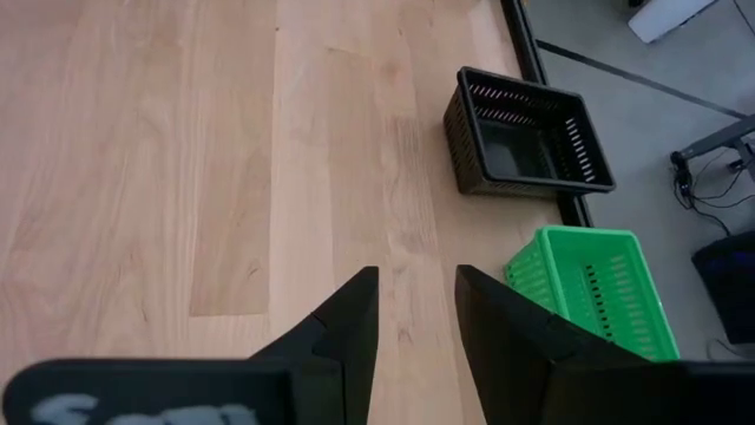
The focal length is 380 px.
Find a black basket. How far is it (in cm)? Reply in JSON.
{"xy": [525, 149], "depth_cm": 41.2}
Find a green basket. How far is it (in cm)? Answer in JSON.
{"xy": [580, 272], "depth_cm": 36.2}
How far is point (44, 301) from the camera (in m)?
0.208
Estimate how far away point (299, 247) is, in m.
0.278
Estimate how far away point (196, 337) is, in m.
0.230
